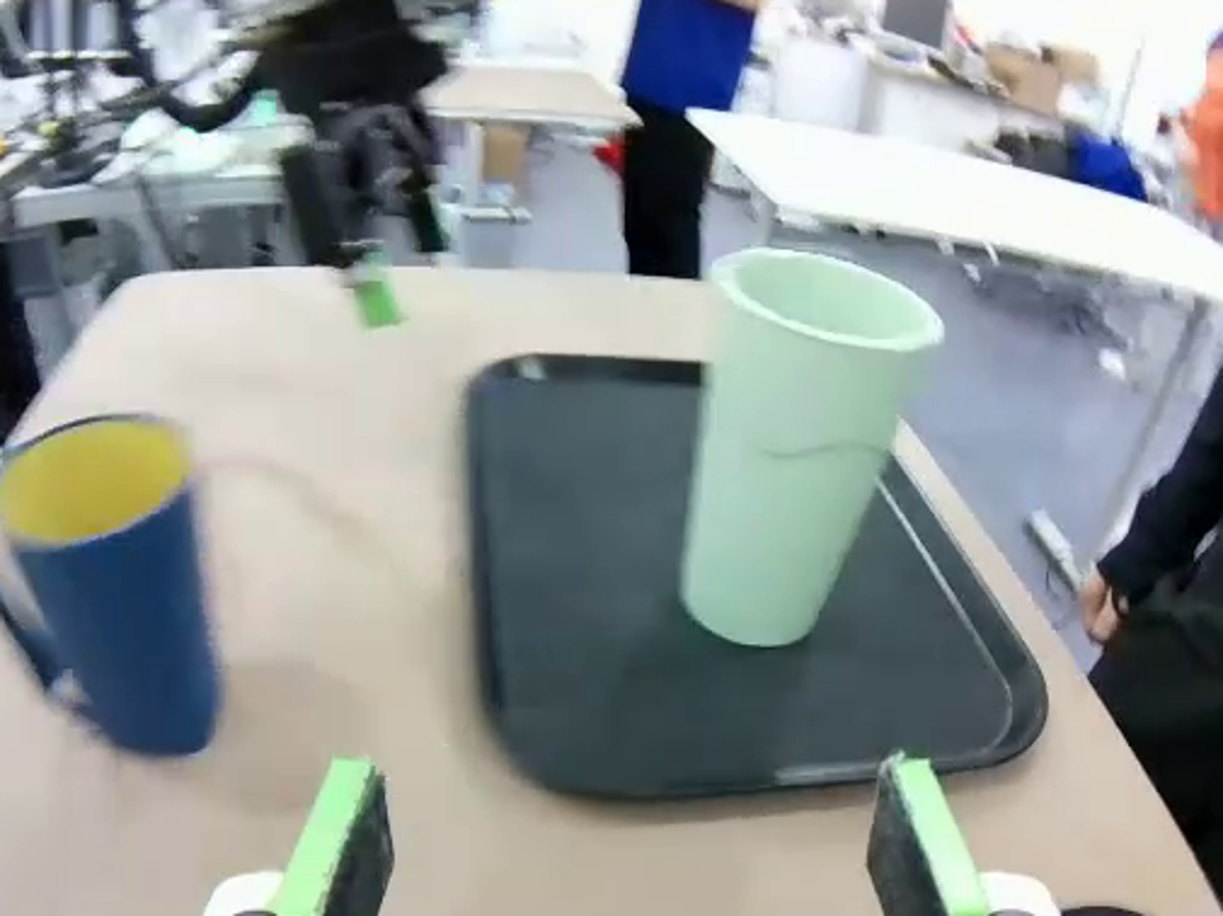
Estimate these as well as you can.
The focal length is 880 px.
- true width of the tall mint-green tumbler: 7.5 cm
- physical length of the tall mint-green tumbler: 16.9 cm
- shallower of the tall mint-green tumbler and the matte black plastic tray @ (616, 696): the tall mint-green tumbler
